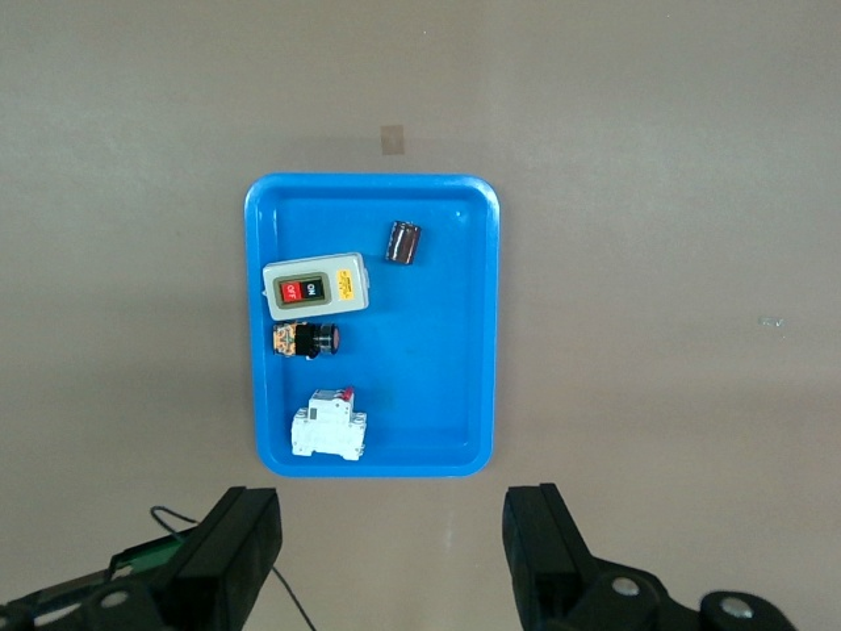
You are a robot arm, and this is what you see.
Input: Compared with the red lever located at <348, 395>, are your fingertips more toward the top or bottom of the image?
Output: bottom
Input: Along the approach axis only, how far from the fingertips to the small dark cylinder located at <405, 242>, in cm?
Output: 38.3 centimeters
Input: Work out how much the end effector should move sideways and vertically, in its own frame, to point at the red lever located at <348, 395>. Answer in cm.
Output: 7.5 centimeters to the left / 5.6 centimeters down
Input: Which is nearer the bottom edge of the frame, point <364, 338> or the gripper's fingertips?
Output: the gripper's fingertips
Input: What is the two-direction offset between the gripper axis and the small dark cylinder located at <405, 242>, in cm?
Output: 1.1 centimeters to the left / 11.2 centimeters up
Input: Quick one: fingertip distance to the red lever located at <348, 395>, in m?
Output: 0.413 meters
